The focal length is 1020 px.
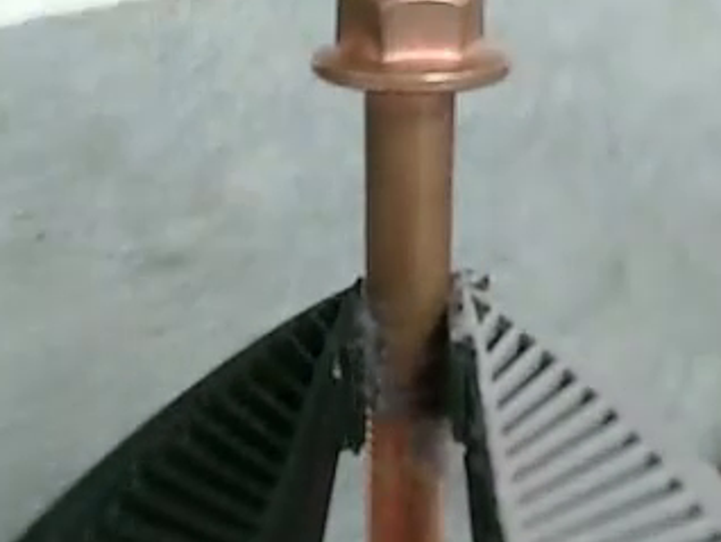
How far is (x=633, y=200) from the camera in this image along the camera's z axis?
1.071 ft

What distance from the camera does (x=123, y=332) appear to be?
0.32 m

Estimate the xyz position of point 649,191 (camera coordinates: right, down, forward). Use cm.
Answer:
(9.4, -2.6, 32.8)

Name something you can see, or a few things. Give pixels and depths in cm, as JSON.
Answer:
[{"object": "upright bolt", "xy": [409, 196], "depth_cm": 10.9}]

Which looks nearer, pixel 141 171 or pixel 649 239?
pixel 649 239

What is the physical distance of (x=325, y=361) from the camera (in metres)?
0.12

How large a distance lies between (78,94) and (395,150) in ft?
1.10

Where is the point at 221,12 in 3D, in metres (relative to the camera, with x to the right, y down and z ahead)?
(-0.062, -0.114, 0.446)

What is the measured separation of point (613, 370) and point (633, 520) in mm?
200

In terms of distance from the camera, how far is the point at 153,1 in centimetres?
46.0

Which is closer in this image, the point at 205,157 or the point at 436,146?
the point at 436,146

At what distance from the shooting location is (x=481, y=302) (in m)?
0.12

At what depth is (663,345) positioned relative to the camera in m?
0.29

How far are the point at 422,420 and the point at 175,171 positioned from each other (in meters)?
0.27

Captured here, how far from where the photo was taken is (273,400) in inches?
4.39

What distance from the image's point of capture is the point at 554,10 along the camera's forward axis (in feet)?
1.33

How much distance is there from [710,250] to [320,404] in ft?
0.74

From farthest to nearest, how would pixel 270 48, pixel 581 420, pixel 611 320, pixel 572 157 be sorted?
pixel 270 48 → pixel 572 157 → pixel 611 320 → pixel 581 420
